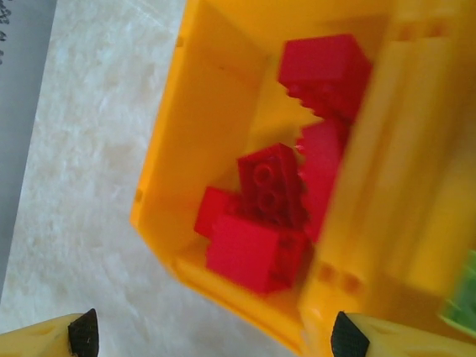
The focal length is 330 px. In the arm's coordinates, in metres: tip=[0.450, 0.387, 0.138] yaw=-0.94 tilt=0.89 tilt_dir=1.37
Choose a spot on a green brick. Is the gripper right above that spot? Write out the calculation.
Green brick: at (467, 304)
Going straight down, the gripper lands at: (291, 309)
Error right in the image ~ 0.054 m
Error up in the image ~ 0.001 m
Image right, in the arm's axes = (cos(yaw), sin(yaw)) = (cos(-0.94), sin(-0.94)) = (0.590, -0.808)
Image up, in the arm's axes = (-sin(yaw), cos(yaw)) = (0.808, 0.590)
Move = error right * image right + error up * image up = 0.054 * (0.590, -0.808) + 0.001 * (0.808, 0.590) = (0.033, -0.043) m
Target = tip + move = (0.450, 0.387) + (0.033, -0.043) = (0.483, 0.344) m
Length of the move = sqrt(0.033**2 + (-0.043)**2) = 0.054 m
Lined up (within 0.02 m)? 0.054 >= 0.02, so no
